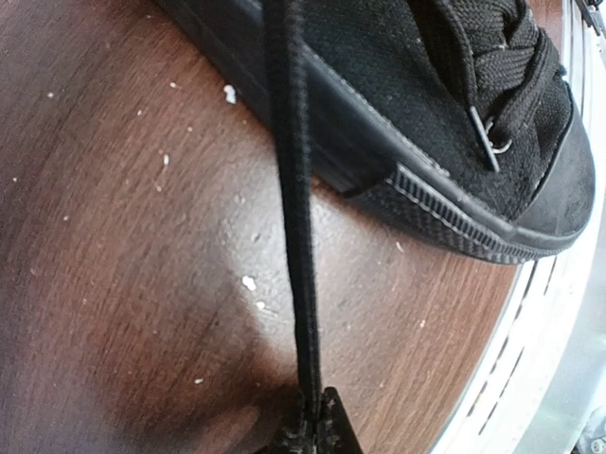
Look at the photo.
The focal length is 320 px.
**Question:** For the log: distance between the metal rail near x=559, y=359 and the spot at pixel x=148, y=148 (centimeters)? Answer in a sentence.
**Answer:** I get 30.1 cm.

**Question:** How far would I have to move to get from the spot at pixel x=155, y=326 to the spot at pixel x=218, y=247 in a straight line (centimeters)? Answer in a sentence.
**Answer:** It's about 2.7 cm.

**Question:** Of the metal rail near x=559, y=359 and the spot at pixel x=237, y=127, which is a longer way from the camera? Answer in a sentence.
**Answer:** I'd go with the metal rail near x=559, y=359.

